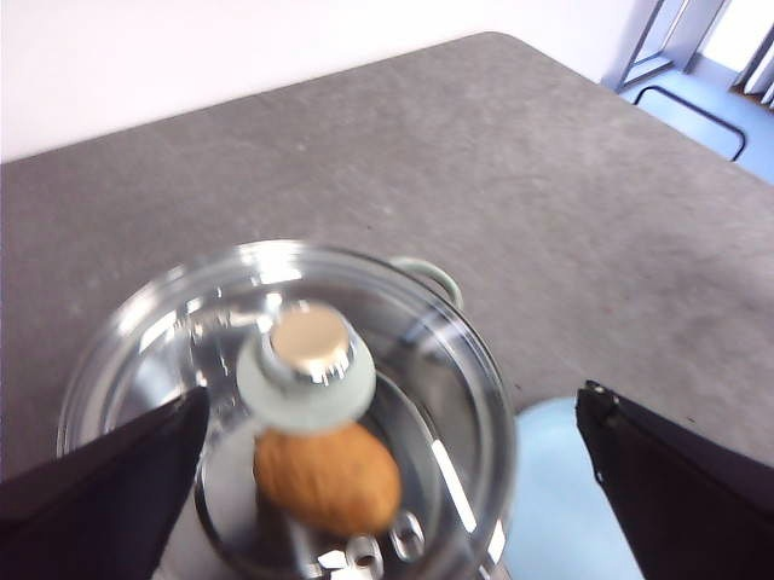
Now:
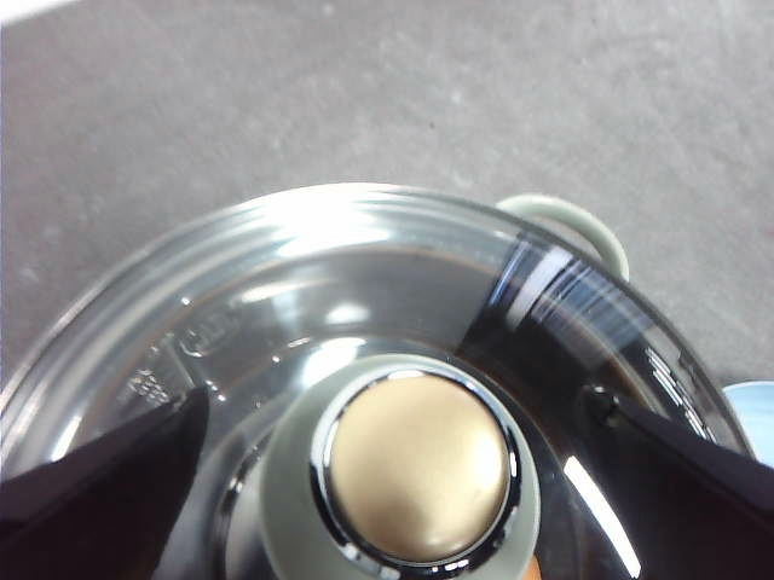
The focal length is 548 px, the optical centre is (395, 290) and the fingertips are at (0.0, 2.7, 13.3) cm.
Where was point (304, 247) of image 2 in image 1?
[267, 279]
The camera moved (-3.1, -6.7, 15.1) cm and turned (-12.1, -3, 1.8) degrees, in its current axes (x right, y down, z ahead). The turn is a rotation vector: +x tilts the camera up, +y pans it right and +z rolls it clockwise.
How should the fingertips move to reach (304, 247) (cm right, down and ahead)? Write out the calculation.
Same point in image 1: (267, 279)
Lens distortion: small
With the camera's turn undone = (267, 279) rotated by (12.1, 3, -1.8) degrees = (292, 165)
Shift in y = 165 − 247 = -82 px
Pixels from centre = 165 − 290 = -125 px
Depth = (focal length × move down − pixels from centre × move ahead) ÷ shift = (548 × (-6.7) − (-125) × 15.1) ÷ (-82) = (-3671.6 − (-1887.5)) ÷ (-82) = -1784.1 ÷ (-82) = 21.8 cm
Right of the camera = (x − centre x) × depth ÷ focal length = (304 − 395) × 21.8 ÷ 548 = -3.6 cm
Down from the camera = (y − centre y) × depth ÷ focal length = (247 − 290) × 21.8 ÷ 548 = -1.7 cm
From the fingertips = (right, down, depth) − fingertips = (-3.6, -1.7, 21.8) − (0.0, 2.7, 13.3) = (-3.6, -4.4, 8.5) cm
Between the fingers? no
